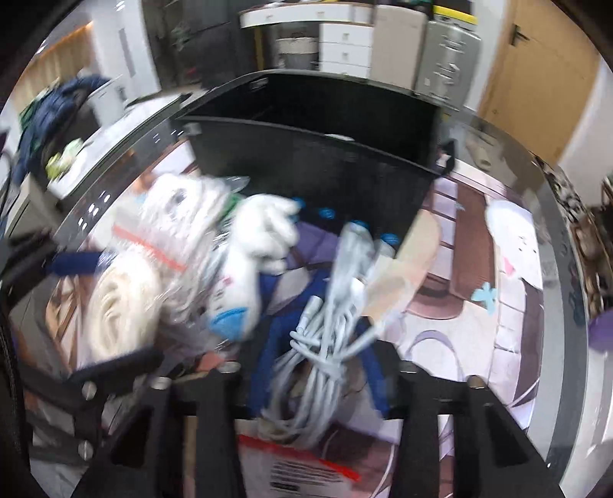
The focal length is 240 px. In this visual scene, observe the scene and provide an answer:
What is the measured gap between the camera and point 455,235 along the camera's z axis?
0.544 ft

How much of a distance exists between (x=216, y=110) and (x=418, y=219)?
18.9 cm

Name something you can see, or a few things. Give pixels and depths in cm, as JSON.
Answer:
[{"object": "black box", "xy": [326, 169], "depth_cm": 11.8}]

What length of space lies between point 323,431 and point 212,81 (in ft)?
7.980

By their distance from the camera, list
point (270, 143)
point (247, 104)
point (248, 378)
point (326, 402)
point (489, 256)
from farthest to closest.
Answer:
point (247, 104) > point (489, 256) > point (270, 143) > point (326, 402) > point (248, 378)

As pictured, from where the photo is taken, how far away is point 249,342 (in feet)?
0.301

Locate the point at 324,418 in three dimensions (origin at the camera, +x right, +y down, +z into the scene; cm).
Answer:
(0.3, 7.3, 9.6)

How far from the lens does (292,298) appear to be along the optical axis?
138 mm

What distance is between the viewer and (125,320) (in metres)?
0.090

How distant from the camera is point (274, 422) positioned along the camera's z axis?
97 mm

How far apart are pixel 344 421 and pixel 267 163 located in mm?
154

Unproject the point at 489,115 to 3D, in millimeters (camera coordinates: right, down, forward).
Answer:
(1401, -1229, 1235)

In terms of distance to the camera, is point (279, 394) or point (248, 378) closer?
point (248, 378)

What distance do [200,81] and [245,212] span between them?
2445mm

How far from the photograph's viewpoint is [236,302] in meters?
0.104

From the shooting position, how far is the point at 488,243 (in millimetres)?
164

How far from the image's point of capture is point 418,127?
16.6 cm

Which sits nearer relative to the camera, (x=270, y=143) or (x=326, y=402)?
(x=326, y=402)
